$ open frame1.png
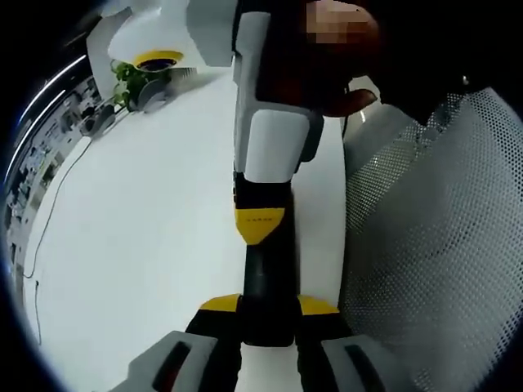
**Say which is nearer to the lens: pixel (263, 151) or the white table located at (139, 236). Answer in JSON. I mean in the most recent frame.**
{"answer": "pixel (263, 151)"}

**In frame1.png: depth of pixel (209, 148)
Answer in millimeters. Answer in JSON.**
{"answer_mm": 218}

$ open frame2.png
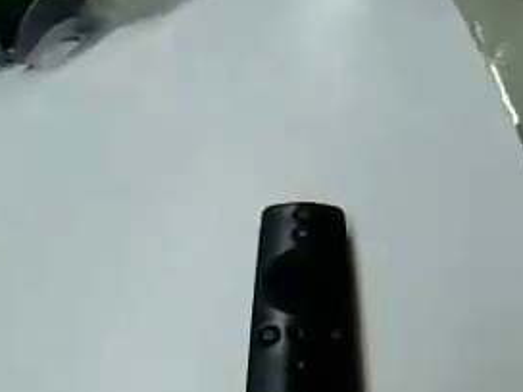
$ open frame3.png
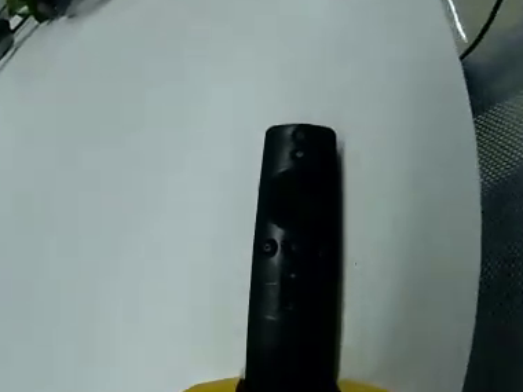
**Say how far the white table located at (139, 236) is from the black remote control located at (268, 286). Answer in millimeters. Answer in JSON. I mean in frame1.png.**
{"answer_mm": 151}

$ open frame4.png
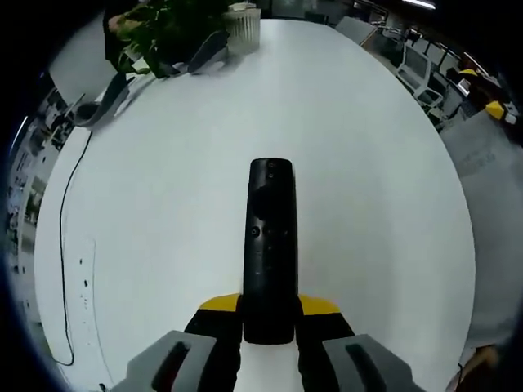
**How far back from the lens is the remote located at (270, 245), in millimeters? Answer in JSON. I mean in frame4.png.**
{"answer_mm": 116}

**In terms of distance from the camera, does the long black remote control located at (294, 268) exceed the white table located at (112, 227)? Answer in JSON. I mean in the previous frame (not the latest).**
{"answer": false}

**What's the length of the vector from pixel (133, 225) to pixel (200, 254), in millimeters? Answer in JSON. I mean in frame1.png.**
{"answer_mm": 104}

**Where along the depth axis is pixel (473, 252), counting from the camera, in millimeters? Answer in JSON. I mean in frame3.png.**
{"answer_mm": 122}

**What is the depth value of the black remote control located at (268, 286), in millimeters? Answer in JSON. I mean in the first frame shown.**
{"answer_mm": 107}

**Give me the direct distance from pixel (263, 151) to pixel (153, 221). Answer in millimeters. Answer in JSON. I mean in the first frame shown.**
{"answer_mm": 168}

